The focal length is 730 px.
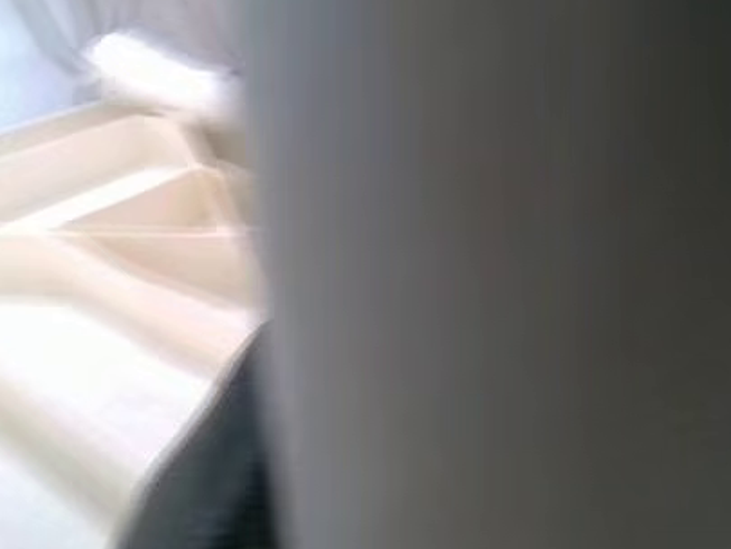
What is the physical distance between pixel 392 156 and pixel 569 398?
22mm

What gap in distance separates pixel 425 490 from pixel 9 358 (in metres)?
0.257

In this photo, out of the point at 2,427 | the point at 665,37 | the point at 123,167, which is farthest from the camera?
the point at 123,167

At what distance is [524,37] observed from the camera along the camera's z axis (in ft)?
0.149

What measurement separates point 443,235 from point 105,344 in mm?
252

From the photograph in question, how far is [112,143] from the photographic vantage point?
0.421 meters

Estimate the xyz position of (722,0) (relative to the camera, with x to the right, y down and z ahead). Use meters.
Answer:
(0.022, -0.017, 0.042)

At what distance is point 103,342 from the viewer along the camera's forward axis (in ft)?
0.927

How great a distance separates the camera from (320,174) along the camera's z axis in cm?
5.4

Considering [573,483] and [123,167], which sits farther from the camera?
[123,167]

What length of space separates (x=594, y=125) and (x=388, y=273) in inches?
0.71

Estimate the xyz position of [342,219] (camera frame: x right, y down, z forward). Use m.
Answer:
(-0.002, -0.004, 0.054)

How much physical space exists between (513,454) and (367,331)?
15mm

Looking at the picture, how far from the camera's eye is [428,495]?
0.060 m

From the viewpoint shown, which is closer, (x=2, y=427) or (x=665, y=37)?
(x=665, y=37)

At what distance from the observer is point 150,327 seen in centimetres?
29.8

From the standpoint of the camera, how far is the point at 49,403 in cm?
26.0

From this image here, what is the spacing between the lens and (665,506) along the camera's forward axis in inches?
2.20

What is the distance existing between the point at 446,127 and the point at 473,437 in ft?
0.079

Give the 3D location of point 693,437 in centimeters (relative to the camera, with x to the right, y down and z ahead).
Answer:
(2.4, 1.2, 5.3)

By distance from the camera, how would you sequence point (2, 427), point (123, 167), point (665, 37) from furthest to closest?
point (123, 167) → point (2, 427) → point (665, 37)

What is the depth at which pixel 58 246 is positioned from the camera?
33.2 cm

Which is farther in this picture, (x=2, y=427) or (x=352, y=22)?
(x=2, y=427)
